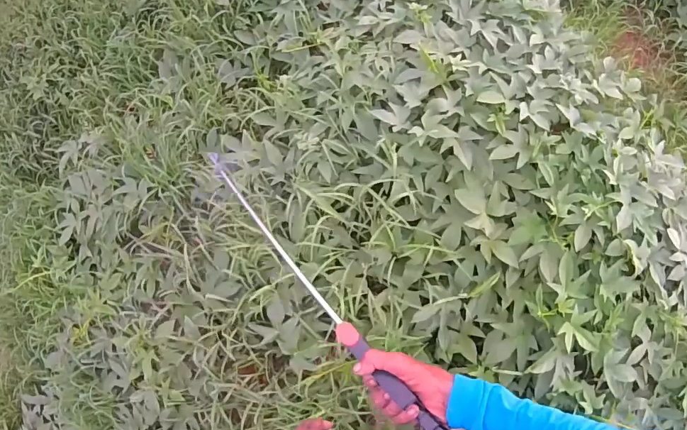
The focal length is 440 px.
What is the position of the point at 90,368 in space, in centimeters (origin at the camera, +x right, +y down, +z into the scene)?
(-77.8, 43.8, 108.8)

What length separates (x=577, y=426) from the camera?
37.8 cm

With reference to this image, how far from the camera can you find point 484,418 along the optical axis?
1.378 ft

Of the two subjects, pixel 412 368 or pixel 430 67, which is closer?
pixel 412 368

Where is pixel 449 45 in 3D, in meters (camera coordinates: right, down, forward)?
(0.317, -0.535, 1.260)

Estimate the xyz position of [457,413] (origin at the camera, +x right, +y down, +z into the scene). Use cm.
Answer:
(12.0, 22.0, 43.2)

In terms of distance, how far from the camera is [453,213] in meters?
1.163

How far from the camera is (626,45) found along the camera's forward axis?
146.7cm

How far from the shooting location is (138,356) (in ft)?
3.567

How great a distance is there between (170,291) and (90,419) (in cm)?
48.0

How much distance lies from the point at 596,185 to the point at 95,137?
1.653m

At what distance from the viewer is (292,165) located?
4.332ft

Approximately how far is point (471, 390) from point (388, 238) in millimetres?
719

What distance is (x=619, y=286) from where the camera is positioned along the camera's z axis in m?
0.999

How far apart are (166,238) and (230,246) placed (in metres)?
0.224

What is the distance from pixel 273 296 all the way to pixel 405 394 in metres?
0.760

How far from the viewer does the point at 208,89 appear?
1.401m

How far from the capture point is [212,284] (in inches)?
46.33

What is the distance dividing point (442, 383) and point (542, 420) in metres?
0.121

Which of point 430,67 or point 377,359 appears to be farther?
point 430,67
